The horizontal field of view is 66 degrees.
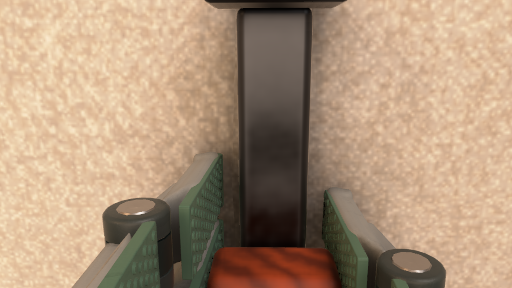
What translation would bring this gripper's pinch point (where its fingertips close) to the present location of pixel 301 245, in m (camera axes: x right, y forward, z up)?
(0.013, 0.003, -0.006)

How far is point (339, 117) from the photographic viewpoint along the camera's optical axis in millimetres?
178

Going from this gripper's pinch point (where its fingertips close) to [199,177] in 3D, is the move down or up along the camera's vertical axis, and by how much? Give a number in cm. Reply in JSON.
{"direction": "up", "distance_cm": 2.6}

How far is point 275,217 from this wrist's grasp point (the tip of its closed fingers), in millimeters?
7

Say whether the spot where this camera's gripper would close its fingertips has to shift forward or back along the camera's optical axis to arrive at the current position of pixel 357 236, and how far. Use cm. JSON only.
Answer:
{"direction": "back", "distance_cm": 3.2}

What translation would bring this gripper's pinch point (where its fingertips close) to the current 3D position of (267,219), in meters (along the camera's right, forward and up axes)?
(-0.002, 0.000, 0.006)

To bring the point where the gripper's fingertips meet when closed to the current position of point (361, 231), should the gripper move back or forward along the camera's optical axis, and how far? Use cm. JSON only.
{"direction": "back", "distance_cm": 3.0}

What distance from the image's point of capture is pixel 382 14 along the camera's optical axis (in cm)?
16.6

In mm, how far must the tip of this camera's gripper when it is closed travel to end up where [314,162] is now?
38

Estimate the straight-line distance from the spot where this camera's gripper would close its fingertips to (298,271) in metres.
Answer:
0.029

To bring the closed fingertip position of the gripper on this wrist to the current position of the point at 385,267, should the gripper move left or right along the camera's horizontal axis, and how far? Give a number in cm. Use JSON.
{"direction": "right", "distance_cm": 3.1}

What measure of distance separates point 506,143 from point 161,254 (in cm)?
15.9

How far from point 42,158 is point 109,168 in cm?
3.3

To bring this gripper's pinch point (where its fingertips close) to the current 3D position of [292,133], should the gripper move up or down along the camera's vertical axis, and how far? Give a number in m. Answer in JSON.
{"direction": "up", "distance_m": 0.043}

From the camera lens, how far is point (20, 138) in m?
0.190

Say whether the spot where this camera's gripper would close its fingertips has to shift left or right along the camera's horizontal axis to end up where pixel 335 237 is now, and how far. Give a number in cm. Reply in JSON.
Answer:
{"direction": "right", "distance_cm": 2.5}

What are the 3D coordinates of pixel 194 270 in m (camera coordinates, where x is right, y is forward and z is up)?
(-0.020, 0.129, -0.042)

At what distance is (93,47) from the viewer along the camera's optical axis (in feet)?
0.584

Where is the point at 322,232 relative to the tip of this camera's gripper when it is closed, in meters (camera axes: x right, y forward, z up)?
(0.025, 0.021, -0.005)

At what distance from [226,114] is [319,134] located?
44 mm
